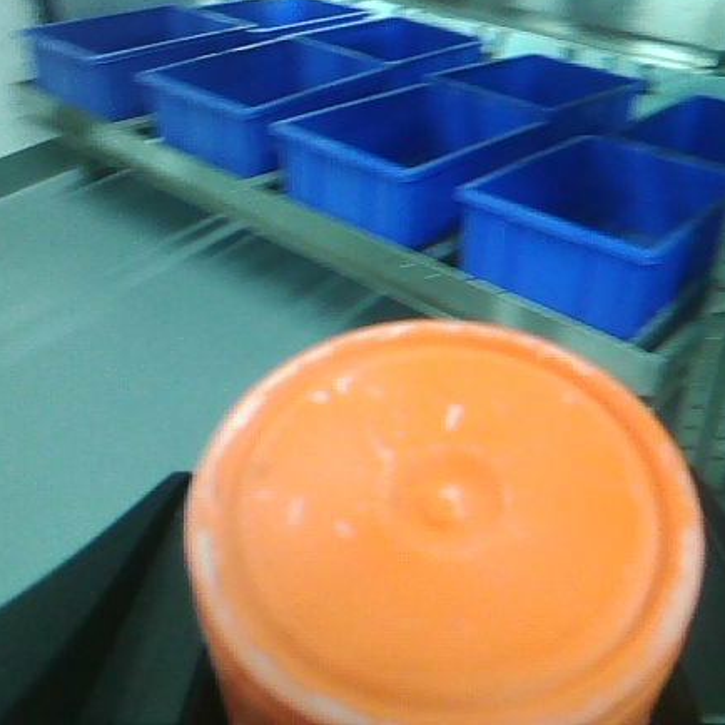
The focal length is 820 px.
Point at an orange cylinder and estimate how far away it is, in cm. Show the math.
Pixel: (443, 523)
Edge pixels: (186, 522), (700, 522)
Apparent size = 700 - 186 = 514 px
True size: about 5.3 cm
Distance = focal length * true size / apparent size = 820 * 5.3 / 514 = 8.5 cm
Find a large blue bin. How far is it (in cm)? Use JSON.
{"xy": [91, 60], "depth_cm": 180.2}
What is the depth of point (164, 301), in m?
1.913
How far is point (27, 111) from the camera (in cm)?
204.6
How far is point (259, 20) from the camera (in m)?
2.376
